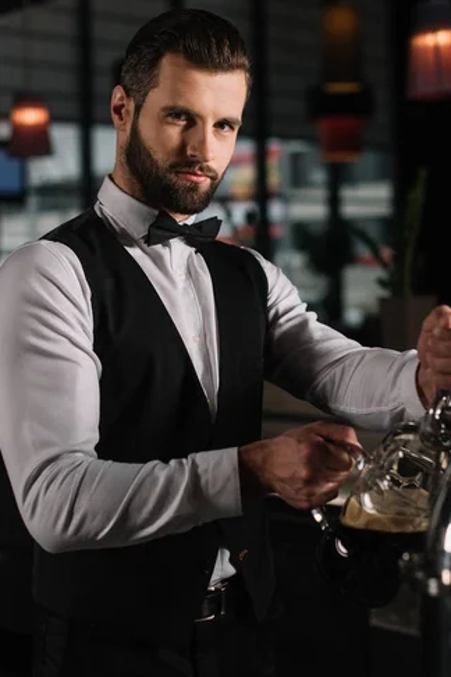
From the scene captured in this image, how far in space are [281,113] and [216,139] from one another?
972cm

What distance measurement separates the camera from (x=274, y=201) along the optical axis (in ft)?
36.0

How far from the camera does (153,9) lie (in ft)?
34.4

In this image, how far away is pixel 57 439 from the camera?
1.48 metres

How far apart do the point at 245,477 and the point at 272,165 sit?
31.9 feet

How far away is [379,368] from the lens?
5.58 feet

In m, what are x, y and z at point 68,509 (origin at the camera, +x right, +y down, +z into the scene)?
(-0.19, 0.21, 1.43)

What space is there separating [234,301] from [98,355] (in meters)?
0.28

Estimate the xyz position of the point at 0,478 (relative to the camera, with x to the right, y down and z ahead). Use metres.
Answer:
(-0.83, 0.52, 4.33)

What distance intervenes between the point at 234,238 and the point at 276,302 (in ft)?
14.9

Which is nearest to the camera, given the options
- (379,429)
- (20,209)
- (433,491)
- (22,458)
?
(433,491)

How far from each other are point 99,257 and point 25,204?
354 inches

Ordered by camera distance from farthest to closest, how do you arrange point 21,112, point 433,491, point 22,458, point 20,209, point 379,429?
point 20,209 > point 21,112 > point 379,429 > point 22,458 > point 433,491

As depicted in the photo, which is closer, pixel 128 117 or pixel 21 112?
pixel 128 117

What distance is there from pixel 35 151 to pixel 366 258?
366 cm

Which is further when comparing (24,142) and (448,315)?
(24,142)

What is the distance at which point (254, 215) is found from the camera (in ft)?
26.8

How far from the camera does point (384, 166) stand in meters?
11.9

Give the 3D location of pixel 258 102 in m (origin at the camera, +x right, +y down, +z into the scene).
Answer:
(0.30, -2.16, 10.72)

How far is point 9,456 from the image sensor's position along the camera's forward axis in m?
1.52

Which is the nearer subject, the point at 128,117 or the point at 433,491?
the point at 433,491

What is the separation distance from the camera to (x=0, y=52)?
1075cm

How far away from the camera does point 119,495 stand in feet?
4.64
